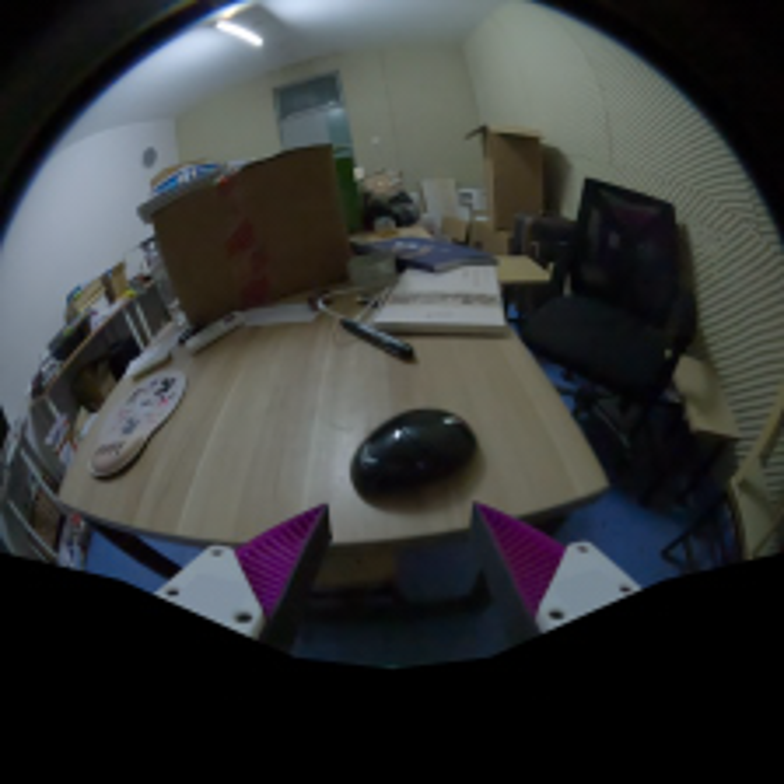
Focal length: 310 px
1. How wide is the black mouse from the gripper's point of view?
1. 22.5 centimeters
2. 11.0 centimeters
3. 2.7 centimeters
4. 5.4 centimeters
4
2. If you measured the black mouse with a tape, what would you get along its longest side?
1. 4.7 centimeters
2. 9.8 centimeters
3. 20.3 centimeters
2
3. Find the distance between the cardboard box seen at column 264, row 232 and the camera.
1. 84.1 centimeters
2. 51.5 centimeters
3. 137.2 centimeters
2
4. Estimate the distance from the camera to the black mouse.
1. 22.1 centimeters
2. 35.6 centimeters
1
